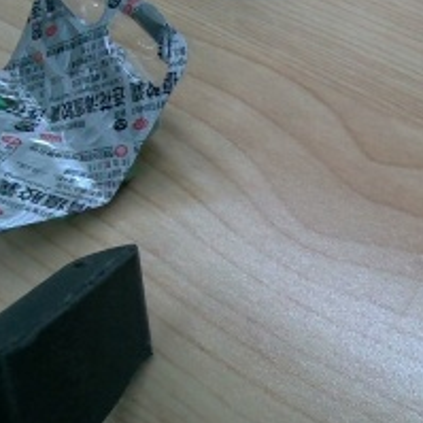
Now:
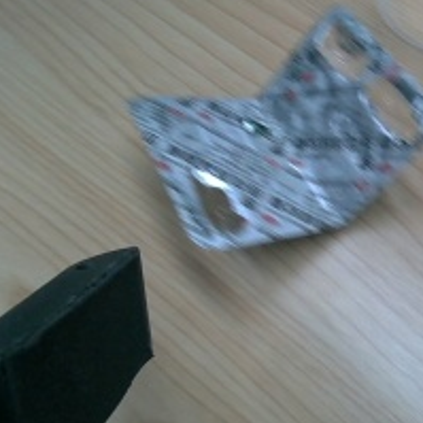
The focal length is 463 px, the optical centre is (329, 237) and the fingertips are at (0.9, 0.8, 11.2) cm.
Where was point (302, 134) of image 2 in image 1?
[54, 102]
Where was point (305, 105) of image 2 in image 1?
[51, 64]
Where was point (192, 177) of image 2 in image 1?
out of view
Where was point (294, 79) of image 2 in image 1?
[37, 36]
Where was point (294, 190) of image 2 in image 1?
[40, 170]
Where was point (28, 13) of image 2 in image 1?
out of view
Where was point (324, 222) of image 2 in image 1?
[78, 203]
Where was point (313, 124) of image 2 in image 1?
[62, 86]
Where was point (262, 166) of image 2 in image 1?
out of view
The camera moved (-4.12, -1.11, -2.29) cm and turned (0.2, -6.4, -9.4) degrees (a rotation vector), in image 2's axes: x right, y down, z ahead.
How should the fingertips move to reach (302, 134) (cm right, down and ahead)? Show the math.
Match in image 1: (54, 102)
Lens distortion: small
Corrected for the turn = (54, 102) rotated by (-0.2, 6.4, 9.4) degrees = (143, 74)
Parallax in x = 143 - 302 = -159 px
Pixels from centre = 143 - 329 = -186 px
Depth = (focal length * move right - pixels from centre * move ahead) / parallax = (463 * (-4.12) - (-186) * (-2.29)) / (-159) = (-1907.56 - 425.94) / (-159) = -2333.5 / (-159) = 14.7 cm
Right of the camera = (x - centre x) * depth / focal length = (302 - 329) * 14.7 / 463 = -0.9 cm
Down from the camera = (y - centre y) * depth / focal length = (134 - 237) * 14.7 / 463 = -3.3 cm
From the fingertips = (right, down, depth) - fingertips = (-0.9, -3.3, 14.7) - (0.9, 0.8, 11.2) = (-1.8, -4.1, 3.5) cm
Between the fingers? no
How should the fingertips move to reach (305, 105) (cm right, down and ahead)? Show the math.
Match in image 1: (51, 64)
Lens distortion: small
Corrected for the turn = (51, 64) rotated by (-0.2, 6.4, 9.4) degrees = (147, 39)
Parallax in x = 147 - 305 = -158 px
Pixels from centre = 147 - 329 = -182 px
Depth = (focal length * move right - pixels from centre * move ahead) / parallax = (463 * (-4.12) - (-182) * (-2.29)) / (-158) = (-1907.56 - 416.78) / (-158) = -2324.34 / (-158) = 14.7 cm
Right of the camera = (x - centre x) * depth / focal length = (305 - 329) * 14.7 / 463 = -0.8 cm
Down from the camera = (y - centre y) * depth / focal length = (105 - 237) * 14.7 / 463 = -4.2 cm
From the fingertips = (right, down, depth) - fingertips = (-0.8, -4.2, 14.7) - (0.9, 0.8, 11.2) = (-1.7, -5.0, 3.5) cm
Between the fingers? no
